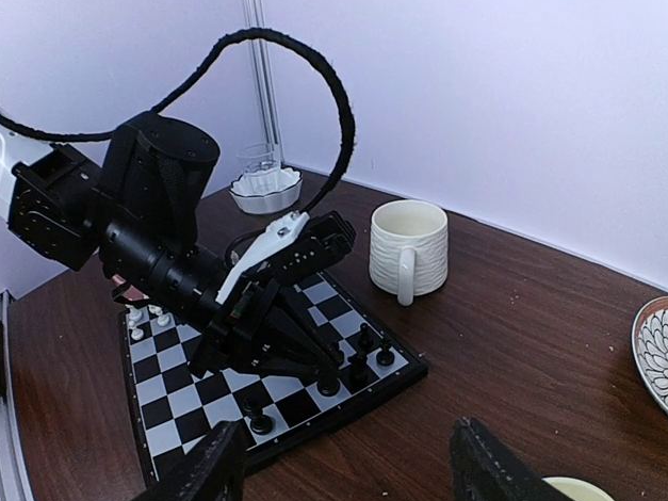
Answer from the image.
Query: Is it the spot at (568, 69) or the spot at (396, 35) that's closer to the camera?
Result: It's the spot at (568, 69).
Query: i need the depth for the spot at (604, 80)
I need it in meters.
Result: The camera is 0.345 m from the spot at (604, 80).
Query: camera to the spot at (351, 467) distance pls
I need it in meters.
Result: Roughly 0.262 m.
